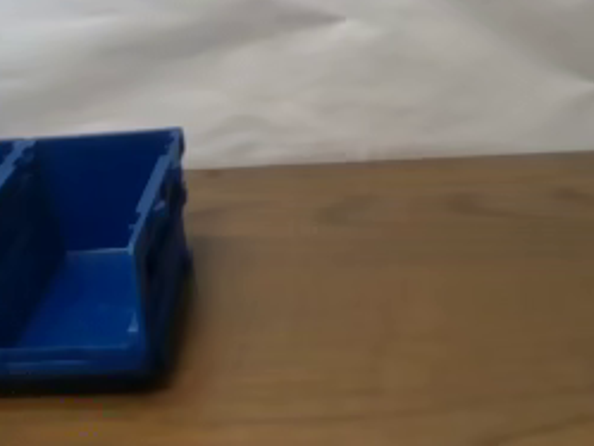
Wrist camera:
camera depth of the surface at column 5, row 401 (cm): 37.8
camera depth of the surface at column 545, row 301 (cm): 43.6
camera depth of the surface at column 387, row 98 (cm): 57.5
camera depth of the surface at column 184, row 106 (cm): 57.7
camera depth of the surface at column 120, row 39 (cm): 55.6
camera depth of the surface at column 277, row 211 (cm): 55.2
